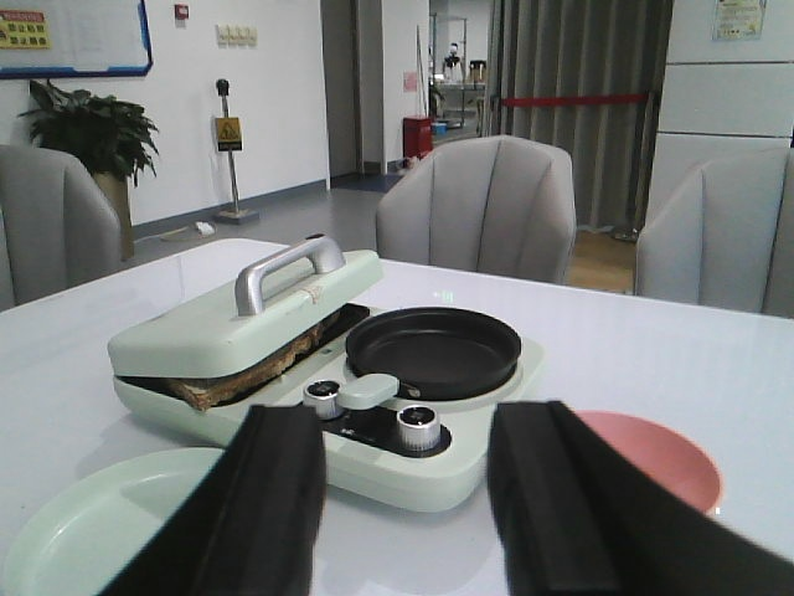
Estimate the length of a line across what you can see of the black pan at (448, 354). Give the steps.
Actual span ≈ 15.4 cm
Edge pixels: (347, 354), (519, 354)
Span in the image = 519 - 347 = 172 px
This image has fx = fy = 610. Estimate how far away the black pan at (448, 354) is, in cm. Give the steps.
Depth = focal length * actual span / span in the image = 610 * 15.4 / 172 = 54.6 cm
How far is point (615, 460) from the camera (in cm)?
8.1
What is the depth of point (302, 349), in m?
0.578
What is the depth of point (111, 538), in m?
0.444
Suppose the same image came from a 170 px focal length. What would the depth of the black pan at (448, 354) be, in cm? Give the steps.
Depth = focal length * actual span / span in the image = 170 * 15.4 / 172 = 15.2 cm
